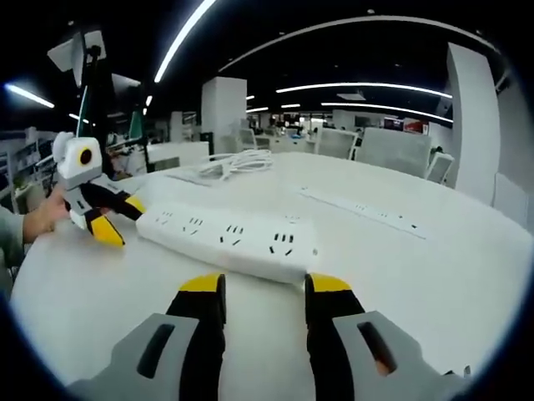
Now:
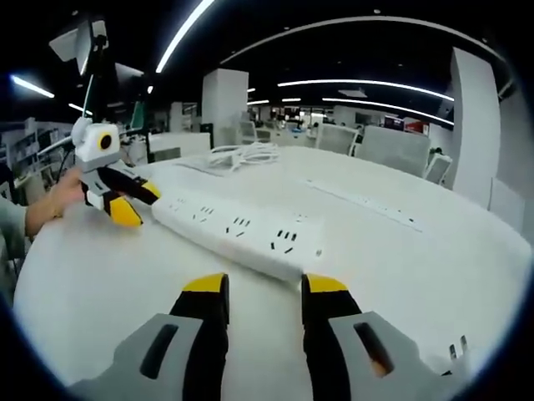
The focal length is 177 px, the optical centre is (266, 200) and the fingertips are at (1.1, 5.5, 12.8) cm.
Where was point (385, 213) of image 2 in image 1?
[385, 220]
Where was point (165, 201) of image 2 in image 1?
[151, 215]
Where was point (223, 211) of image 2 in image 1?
[213, 221]
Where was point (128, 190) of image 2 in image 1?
[113, 205]
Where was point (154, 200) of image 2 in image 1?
[139, 215]
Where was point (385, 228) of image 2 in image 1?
[384, 236]
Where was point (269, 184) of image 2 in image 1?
[260, 192]
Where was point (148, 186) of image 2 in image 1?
[131, 201]
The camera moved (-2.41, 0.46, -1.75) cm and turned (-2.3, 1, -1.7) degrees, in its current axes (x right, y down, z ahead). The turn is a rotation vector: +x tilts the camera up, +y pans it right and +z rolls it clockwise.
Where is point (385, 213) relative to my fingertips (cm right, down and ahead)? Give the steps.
Same point in image 1: (385, 220)
Lens distortion: too large to triangulate
Depth by eye ≈ 25.4 cm
Right of the camera ≈ 20.6 cm
Down from the camera ≈ 2.3 cm
From the fingertips = (right, down, depth) − fingertips = (20.6, 2.3, 25.4) − (1.1, 5.5, 12.8) = (19.5, -3.2, 12.6) cm
Is that point where the fingertips would close? no
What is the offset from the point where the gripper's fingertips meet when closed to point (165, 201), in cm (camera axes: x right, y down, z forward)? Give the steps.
Same point in image 1: (151, 215)
Lens distortion: too large to triangulate
Depth by eye ≈ 20.4 cm
Right of the camera ≈ -13.1 cm
Down from the camera ≈ 0.2 cm
From the fingertips = (right, down, depth) − fingertips = (-13.1, 0.2, 20.4) − (1.1, 5.5, 12.8) = (-14.2, -5.3, 7.6) cm
Is that point where the fingertips would close? no
